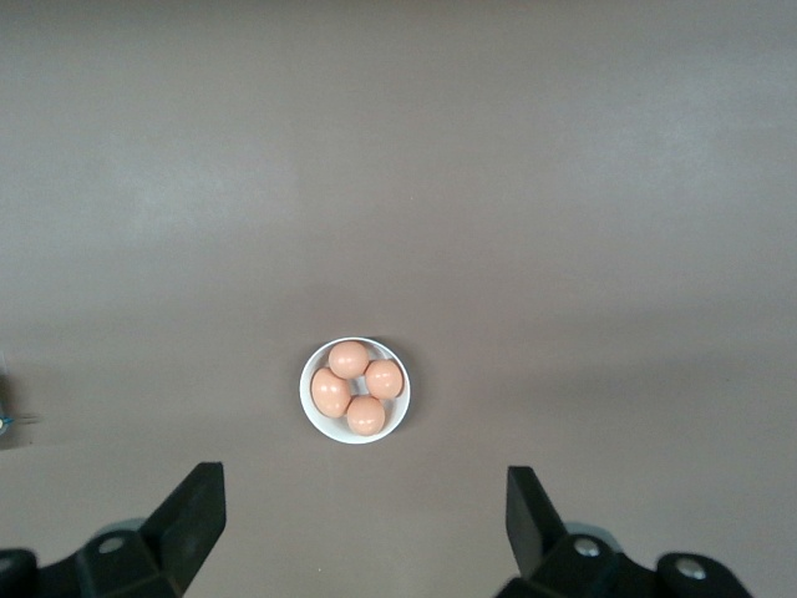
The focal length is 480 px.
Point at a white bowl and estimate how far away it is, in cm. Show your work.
Location: (336, 429)
Edge pixels: (300, 390), (410, 390)
Size in the image = 410 − 300 = 110 px
Actual size ≈ 12.1 cm
Distance from the camera = focal length × actual size ÷ size in the image = 480 × 12.1 ÷ 110 = 52.8 cm
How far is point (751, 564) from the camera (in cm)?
58.2
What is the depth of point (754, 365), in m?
0.549
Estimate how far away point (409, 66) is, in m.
0.512
